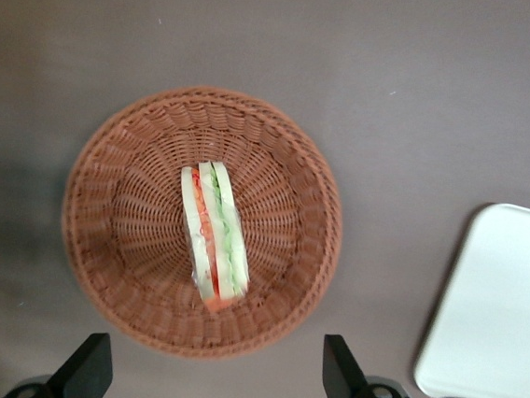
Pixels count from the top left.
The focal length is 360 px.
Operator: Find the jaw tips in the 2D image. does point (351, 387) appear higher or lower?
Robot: lower
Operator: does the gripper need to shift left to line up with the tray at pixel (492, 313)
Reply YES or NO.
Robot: NO
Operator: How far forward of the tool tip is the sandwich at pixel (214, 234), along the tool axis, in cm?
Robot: 18.1
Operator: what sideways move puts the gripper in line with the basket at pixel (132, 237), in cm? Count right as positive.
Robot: -12.0
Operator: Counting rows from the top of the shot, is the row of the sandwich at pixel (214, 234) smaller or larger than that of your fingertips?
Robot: smaller
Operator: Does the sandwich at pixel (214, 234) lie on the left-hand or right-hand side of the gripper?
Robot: left
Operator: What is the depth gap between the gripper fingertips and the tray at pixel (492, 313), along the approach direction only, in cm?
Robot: 27.7
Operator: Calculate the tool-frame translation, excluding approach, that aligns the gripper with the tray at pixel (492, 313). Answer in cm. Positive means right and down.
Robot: 32.5, 10.9
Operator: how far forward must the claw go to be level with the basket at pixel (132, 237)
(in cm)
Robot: 26.3
